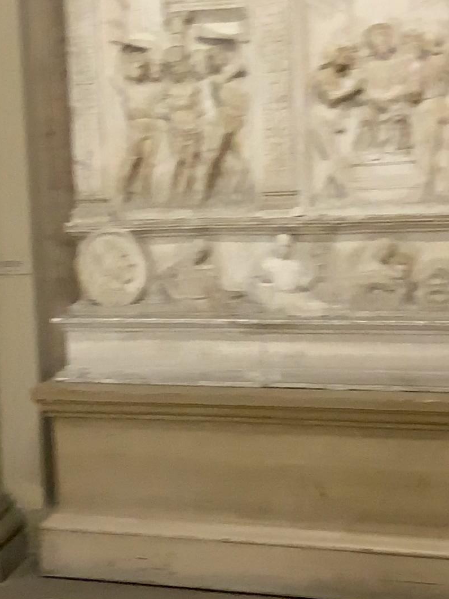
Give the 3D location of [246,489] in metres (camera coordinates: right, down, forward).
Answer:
(0.08, 0.72, 3.45)

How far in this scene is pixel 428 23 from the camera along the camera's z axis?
3.22m

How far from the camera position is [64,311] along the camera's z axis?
363cm

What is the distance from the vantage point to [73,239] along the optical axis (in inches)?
144

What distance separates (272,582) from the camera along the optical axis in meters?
3.38

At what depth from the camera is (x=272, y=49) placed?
10.9 feet

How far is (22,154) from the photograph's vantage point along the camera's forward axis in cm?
366

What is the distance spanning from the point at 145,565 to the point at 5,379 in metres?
0.94

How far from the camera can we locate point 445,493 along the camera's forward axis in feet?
10.8

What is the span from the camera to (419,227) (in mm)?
3315

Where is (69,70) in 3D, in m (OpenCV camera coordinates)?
(-0.62, -0.91, 3.54)

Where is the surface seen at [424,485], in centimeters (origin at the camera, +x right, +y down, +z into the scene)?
(71, 66, 329)

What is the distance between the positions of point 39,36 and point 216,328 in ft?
4.66

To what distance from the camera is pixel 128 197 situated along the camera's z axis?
354 centimetres
